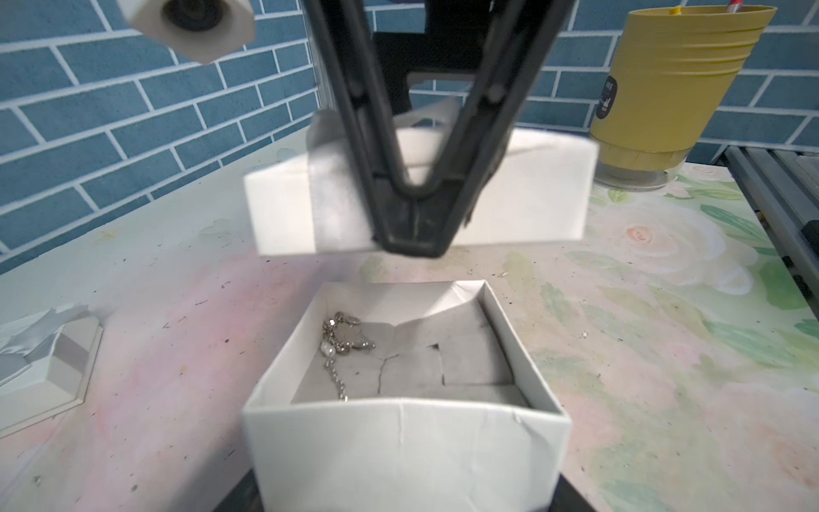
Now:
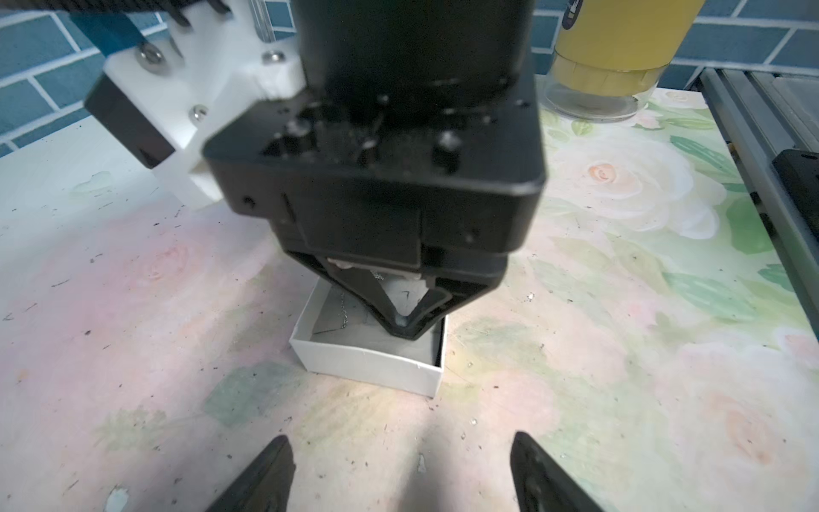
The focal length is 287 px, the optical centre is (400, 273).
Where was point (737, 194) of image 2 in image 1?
[769, 257]
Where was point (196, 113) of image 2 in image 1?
hidden
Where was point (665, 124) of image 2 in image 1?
[694, 194]
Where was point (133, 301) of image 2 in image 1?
[259, 318]
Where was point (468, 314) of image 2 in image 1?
[532, 345]
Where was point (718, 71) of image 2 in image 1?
[742, 148]
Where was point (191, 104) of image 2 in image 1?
hidden
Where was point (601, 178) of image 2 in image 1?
[639, 239]
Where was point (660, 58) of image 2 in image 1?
[687, 141]
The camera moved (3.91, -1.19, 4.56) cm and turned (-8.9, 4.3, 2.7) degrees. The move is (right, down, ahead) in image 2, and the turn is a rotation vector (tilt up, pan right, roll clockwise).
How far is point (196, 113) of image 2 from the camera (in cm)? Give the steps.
In image 1: hidden, so can't triangulate
Depth ≈ 9.5 cm
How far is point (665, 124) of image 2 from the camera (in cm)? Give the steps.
In image 1: (694, 194)
Lens distortion: small, but non-square pixels can throw off triangulation
Depth ≈ 30.2 cm
